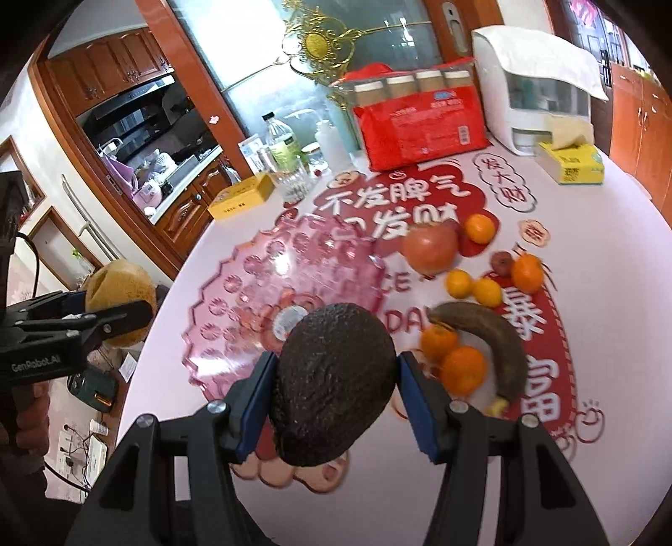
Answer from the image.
Please tell me the depth of the spot at <158, 255> as seen from the camera. Roughly is fine.
=> Roughly 111 cm.
The spot at <147, 211> closer than 200 cm to the lens? Yes or no?
=> Yes.
Estimate how far from the lens the spot at <138, 251> is. Roughly is fine.
=> Roughly 109 cm.
depth from camera for the spot at <425, 252>
Roughly is fine.
=> Roughly 28 cm.
Which is farther from the spot the photo was taken from, the spot at <367, 316> or the spot at <234, 268>?
=> The spot at <234, 268>.
Tell me the distance from the viewpoint to the spot at <147, 368>. Roughly is fine.
=> Roughly 40 cm.
